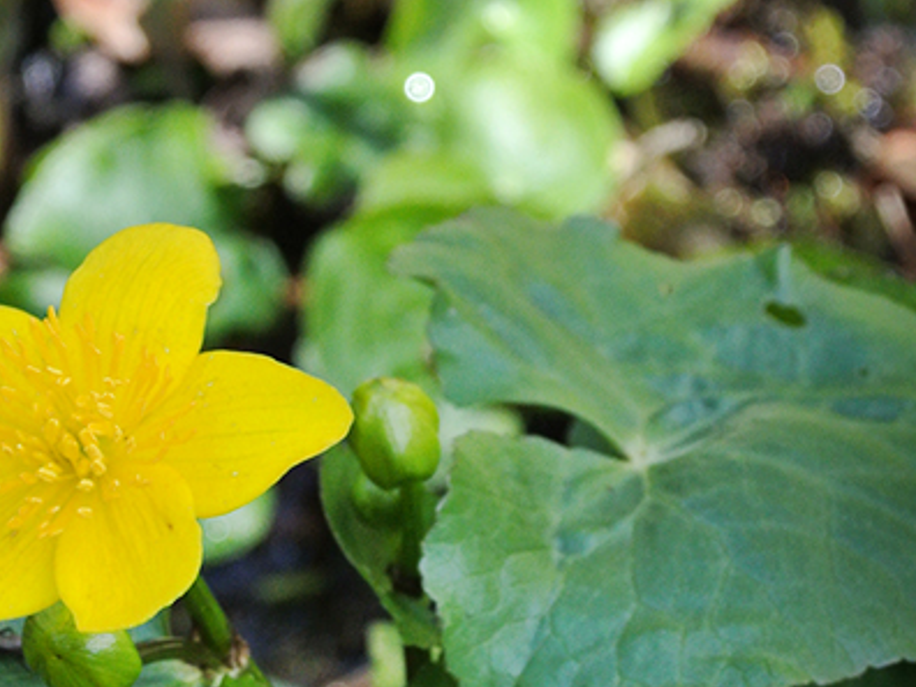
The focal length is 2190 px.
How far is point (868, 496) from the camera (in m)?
0.188
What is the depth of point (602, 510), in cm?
19.2
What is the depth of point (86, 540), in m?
0.170
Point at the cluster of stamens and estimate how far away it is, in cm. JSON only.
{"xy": [63, 424], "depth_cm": 17.8}
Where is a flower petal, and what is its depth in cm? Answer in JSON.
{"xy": [241, 429], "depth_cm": 17.2}
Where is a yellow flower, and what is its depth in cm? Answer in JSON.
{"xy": [84, 438], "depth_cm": 17.6}
